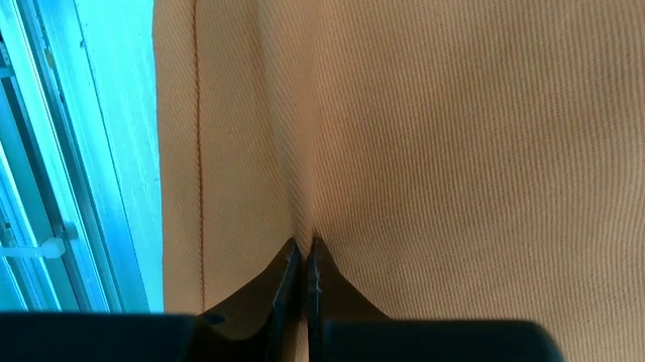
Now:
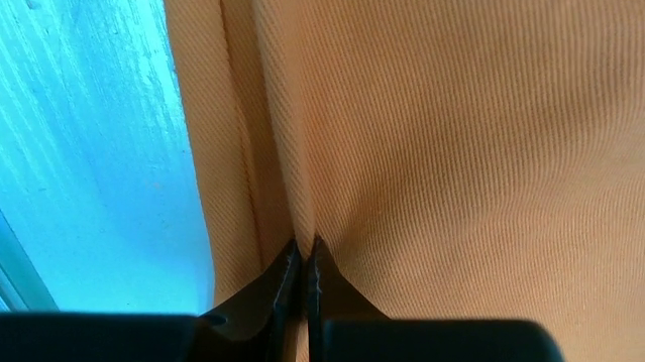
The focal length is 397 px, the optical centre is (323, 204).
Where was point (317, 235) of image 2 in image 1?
moved
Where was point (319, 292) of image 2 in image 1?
on the gripper
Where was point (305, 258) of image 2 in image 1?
on the gripper
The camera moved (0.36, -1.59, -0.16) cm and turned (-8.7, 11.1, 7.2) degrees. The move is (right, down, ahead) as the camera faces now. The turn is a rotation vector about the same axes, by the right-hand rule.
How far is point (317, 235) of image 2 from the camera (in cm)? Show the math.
Match in image 1: it moved, so can't triangulate
Depth ≈ 14.0 cm
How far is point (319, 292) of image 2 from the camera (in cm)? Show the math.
Match in image 1: it moves with the camera, so can't triangulate
Depth ≈ 9.3 cm
